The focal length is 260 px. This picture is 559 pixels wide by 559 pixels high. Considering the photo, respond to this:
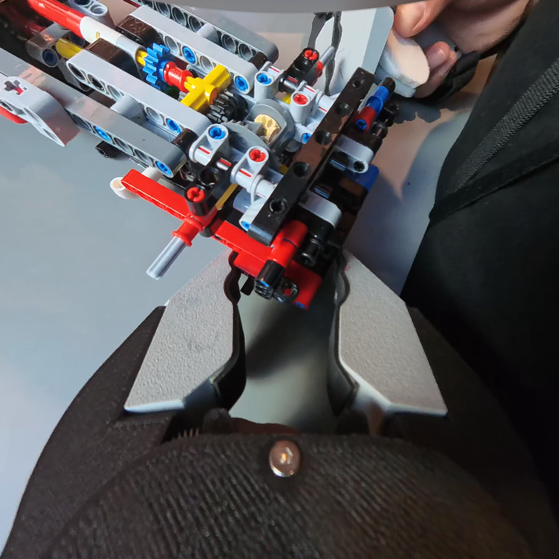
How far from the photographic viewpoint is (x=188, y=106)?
10.3cm

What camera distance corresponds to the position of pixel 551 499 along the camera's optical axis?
86 mm

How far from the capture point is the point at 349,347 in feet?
0.251

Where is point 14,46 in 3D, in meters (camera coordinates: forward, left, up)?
(0.109, 0.108, 0.095)

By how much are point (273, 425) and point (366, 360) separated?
87 mm

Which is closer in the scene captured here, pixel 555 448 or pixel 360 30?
pixel 555 448

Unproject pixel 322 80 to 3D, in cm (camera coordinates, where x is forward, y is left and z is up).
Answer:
(14.9, -2.5, 11.5)

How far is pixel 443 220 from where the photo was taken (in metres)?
0.164

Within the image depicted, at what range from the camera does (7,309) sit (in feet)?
0.416

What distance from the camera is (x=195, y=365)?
0.073 metres

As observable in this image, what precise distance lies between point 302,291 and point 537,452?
0.330 feet

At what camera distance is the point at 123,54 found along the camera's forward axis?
0.105m

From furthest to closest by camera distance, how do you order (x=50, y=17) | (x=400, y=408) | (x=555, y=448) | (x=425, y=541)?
(x=50, y=17), (x=555, y=448), (x=400, y=408), (x=425, y=541)

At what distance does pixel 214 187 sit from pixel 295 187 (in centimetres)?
3.1

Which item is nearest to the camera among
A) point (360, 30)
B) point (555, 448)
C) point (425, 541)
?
point (425, 541)

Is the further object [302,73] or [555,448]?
[302,73]

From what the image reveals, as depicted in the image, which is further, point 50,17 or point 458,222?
point 458,222

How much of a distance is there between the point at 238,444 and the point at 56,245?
0.476 ft

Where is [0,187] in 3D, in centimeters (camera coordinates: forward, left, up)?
(13.9, 14.3, 4.7)

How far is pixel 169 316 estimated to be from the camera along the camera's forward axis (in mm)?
89

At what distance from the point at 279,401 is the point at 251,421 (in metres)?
0.017

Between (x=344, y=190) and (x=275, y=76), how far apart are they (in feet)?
0.177

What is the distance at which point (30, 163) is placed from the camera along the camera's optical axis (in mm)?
145
